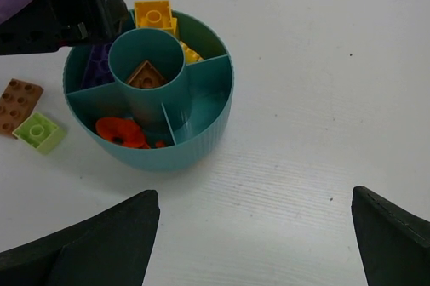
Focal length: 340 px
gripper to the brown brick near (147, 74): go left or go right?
Left

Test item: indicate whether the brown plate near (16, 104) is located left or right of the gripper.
Left

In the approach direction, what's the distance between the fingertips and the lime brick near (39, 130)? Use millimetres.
Around 159 mm

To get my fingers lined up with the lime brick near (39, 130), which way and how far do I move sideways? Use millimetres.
230 mm to the left

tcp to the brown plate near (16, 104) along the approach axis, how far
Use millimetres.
Around 188 mm

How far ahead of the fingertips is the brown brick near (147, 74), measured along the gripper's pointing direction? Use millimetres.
Around 184 mm

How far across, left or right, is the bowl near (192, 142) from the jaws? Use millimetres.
59 mm to the left

